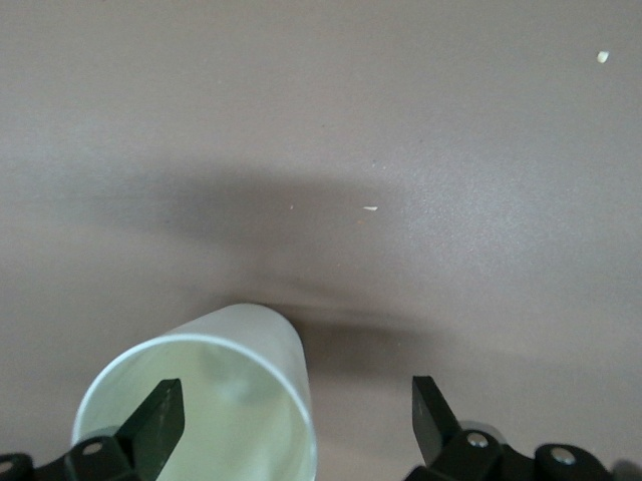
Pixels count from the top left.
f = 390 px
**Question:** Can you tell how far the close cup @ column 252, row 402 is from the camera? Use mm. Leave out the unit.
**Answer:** 198

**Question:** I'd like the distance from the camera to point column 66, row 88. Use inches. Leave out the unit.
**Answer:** 7.7

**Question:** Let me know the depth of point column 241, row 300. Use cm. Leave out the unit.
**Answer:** 19.9

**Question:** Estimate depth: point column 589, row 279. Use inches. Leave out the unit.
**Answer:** 7.3

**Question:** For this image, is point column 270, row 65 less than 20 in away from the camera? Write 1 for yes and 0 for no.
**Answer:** 1

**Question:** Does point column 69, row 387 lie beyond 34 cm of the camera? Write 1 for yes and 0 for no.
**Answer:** 0

